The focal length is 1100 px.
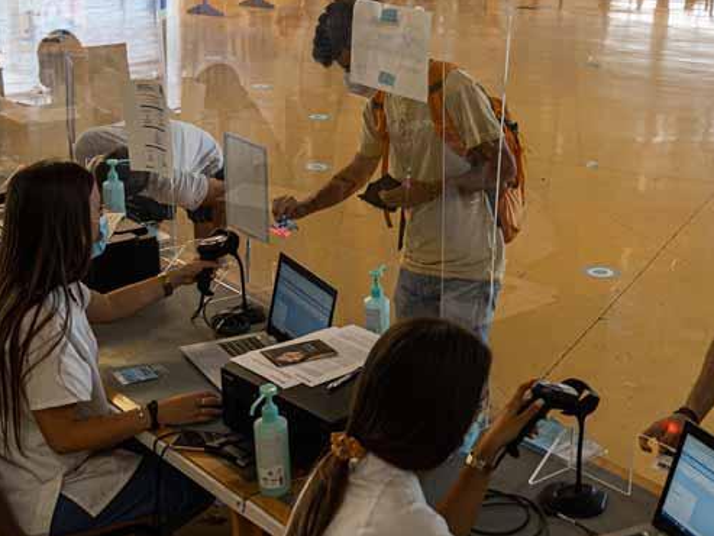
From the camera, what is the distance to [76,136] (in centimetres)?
512

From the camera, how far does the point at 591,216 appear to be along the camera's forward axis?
6287mm

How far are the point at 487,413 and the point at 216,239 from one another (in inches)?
45.1

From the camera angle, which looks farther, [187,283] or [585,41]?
[585,41]

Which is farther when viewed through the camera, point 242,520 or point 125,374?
point 125,374

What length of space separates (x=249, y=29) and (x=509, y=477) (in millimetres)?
6692

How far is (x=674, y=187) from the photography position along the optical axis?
267 inches

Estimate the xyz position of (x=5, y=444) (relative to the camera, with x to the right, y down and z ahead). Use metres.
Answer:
(-0.81, 0.41, 2.77)

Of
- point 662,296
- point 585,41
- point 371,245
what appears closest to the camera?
point 371,245

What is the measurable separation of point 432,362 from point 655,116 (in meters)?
7.46

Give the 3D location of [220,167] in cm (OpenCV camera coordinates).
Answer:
(-50, -38, 428)

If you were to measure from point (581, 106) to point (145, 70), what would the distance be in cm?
525

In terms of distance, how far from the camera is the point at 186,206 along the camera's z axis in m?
4.18

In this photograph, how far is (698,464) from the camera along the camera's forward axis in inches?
81.1

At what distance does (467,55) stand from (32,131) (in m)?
3.01

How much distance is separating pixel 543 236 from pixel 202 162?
2.40 metres

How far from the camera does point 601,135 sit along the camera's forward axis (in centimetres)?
809

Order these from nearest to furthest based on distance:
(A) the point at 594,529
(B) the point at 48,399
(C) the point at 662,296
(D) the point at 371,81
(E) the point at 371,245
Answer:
(A) the point at 594,529 → (B) the point at 48,399 → (D) the point at 371,81 → (E) the point at 371,245 → (C) the point at 662,296

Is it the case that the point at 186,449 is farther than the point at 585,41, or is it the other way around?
the point at 585,41

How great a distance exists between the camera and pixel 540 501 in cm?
238

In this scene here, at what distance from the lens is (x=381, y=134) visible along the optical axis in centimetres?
334

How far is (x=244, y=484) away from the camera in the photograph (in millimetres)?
2543

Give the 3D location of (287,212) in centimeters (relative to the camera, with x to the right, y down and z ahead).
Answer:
(-22, -19, 376)
